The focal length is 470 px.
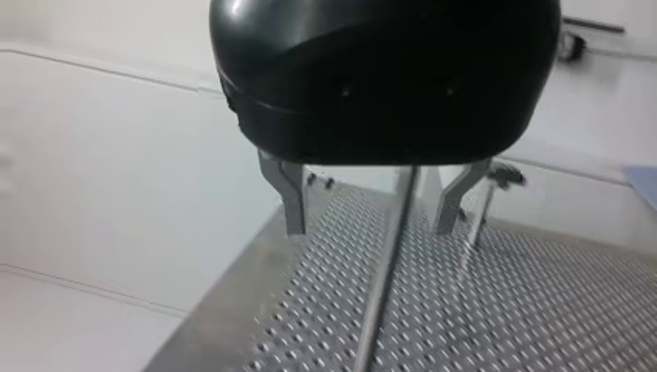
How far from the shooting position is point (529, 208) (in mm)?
1188

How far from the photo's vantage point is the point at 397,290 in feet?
1.49

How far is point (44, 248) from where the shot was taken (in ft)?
4.79

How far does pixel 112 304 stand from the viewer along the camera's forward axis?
4.702 ft

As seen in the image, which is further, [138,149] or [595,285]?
[138,149]

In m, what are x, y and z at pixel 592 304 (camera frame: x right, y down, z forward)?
(0.281, 0.113, 0.514)

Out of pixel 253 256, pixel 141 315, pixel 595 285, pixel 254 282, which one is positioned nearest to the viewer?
pixel 254 282

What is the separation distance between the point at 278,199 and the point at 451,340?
93.1 cm

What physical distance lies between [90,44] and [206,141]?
1.878 feet

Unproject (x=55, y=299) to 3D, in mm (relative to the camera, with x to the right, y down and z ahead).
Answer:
(-829, 295, 1404)

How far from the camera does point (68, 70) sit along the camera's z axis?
1274mm

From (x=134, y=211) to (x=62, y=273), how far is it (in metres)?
0.35

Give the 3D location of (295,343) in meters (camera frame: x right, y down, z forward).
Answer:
(-0.028, 0.104, 0.345)

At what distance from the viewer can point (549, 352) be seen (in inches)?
15.89

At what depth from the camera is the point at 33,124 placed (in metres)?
1.34

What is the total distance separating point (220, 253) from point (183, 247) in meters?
0.11

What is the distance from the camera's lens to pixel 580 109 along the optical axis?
4.304 ft

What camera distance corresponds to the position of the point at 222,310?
1.195 ft

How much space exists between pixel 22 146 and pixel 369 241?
4.142ft

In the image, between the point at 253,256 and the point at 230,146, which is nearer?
the point at 253,256

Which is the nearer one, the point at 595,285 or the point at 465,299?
the point at 465,299

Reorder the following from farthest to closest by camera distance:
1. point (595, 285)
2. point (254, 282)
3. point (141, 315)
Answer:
point (141, 315)
point (595, 285)
point (254, 282)

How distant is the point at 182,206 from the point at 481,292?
1.03 m
